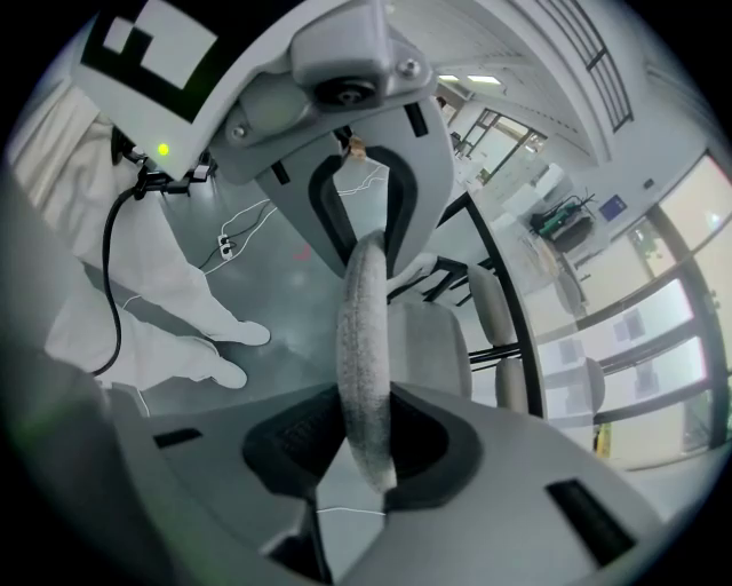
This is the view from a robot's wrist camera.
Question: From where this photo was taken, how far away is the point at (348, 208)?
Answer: 135.1 centimetres from the camera.

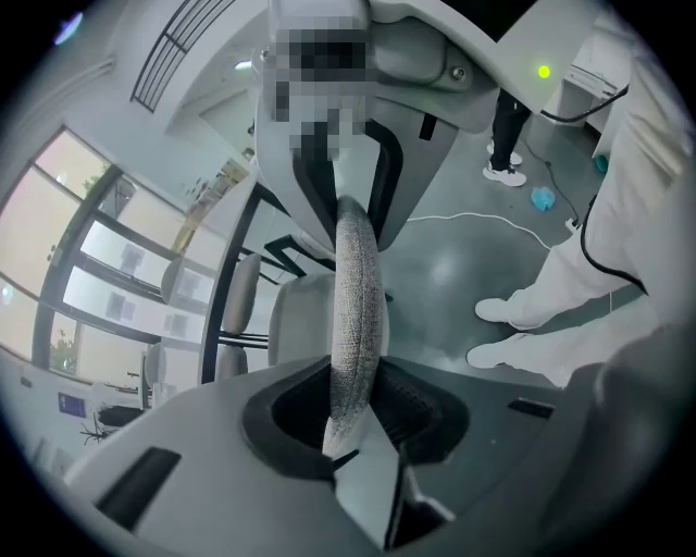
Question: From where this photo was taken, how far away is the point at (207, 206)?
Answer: 241.7 centimetres from the camera.

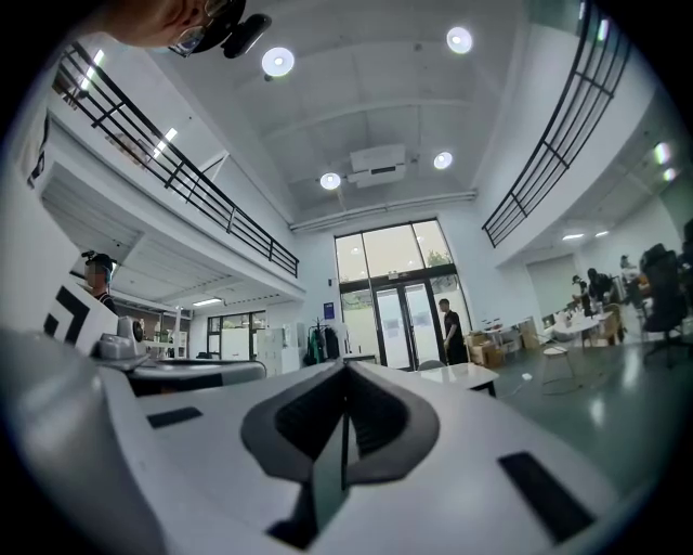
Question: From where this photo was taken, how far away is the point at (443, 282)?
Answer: 427.6 centimetres from the camera.

